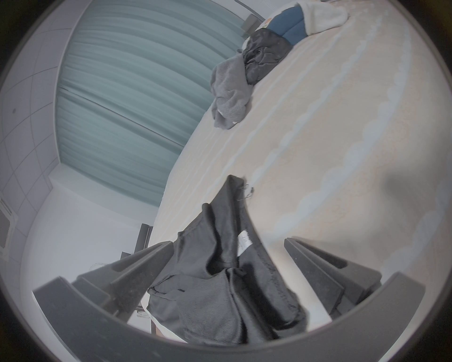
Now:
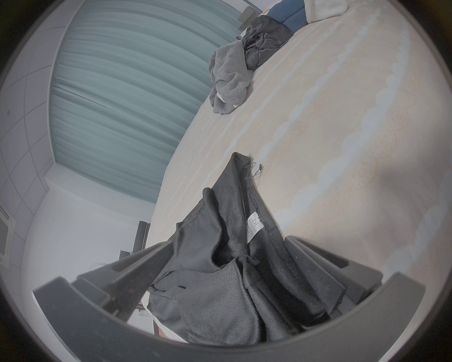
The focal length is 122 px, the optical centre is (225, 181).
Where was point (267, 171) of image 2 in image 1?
[257, 194]
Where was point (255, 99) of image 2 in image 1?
[253, 118]
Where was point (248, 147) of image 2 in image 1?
[243, 168]
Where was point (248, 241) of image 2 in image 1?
[238, 255]
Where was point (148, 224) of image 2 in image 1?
[150, 227]
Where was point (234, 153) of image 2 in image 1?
[229, 176]
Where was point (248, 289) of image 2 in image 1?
[233, 295]
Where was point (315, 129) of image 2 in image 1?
[301, 160]
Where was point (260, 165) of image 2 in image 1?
[252, 188]
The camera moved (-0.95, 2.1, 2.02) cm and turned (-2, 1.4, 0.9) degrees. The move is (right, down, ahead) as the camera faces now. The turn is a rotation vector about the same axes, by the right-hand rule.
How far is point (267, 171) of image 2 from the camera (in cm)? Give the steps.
Same point in image 1: (257, 194)
Lens distortion: small
Without the rotation = (257, 194) rotated by (2, -1.4, -0.9) degrees = (254, 189)
Shift in y = 189 - 171 = 18 px
Pixels from centre = 189 - 181 = 8 px
Depth = (focal length * move down - pixels from centre * move ahead) / shift = (122 * 2.1 - 8 * 2.02) / 18 = (256.2 - 16.16) / 18 = 240.04 / 18 = 13.3 cm
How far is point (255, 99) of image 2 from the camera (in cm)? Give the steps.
Same point in image 1: (253, 118)
Lens distortion: too large to triangulate
Estimated depth: about 20.4 cm
